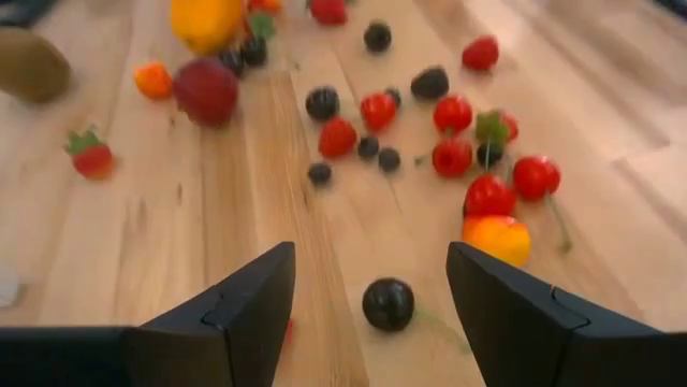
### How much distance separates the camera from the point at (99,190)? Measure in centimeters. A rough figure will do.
around 25 cm

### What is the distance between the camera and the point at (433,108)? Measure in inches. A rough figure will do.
around 10 in

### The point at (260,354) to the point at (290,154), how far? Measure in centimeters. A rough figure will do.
around 18 cm

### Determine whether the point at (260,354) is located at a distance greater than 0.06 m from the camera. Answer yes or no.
yes

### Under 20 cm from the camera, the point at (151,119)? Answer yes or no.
no

